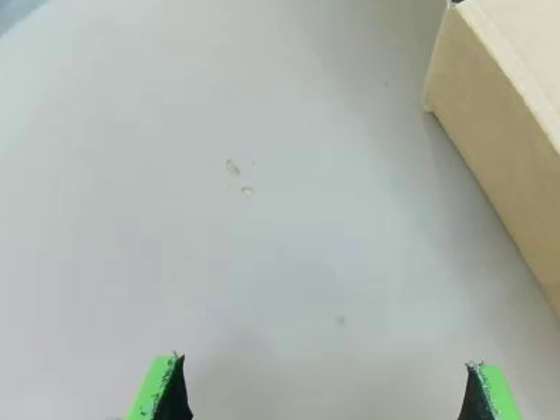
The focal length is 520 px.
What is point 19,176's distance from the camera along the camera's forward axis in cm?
27.5

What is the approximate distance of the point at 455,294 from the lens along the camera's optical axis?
0.225 m

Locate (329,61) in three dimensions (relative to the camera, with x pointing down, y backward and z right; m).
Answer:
(-0.075, -0.254, 0.024)

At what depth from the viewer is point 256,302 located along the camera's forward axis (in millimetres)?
240

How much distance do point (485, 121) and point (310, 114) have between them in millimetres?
96

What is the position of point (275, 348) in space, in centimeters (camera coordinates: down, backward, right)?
(6.4, -23.5, -0.3)

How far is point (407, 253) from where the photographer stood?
0.232 m

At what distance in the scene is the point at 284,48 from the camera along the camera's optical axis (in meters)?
0.259

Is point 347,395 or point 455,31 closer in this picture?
point 455,31

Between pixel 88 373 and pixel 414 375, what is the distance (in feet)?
0.540

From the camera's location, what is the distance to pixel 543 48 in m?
0.134

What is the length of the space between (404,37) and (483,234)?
10.7 cm

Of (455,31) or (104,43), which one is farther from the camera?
(104,43)

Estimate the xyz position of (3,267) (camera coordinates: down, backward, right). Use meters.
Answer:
(0.031, -0.268, -0.160)

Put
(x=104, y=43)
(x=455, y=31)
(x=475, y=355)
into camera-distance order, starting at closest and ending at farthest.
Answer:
(x=455, y=31) → (x=475, y=355) → (x=104, y=43)

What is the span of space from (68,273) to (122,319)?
41 mm

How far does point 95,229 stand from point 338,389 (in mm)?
148

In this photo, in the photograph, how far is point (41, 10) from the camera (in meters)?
0.295

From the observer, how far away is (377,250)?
23.5 cm

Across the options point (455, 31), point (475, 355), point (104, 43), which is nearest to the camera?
point (455, 31)

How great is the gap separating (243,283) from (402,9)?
0.533 feet

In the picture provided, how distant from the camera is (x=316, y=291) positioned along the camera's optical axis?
236mm
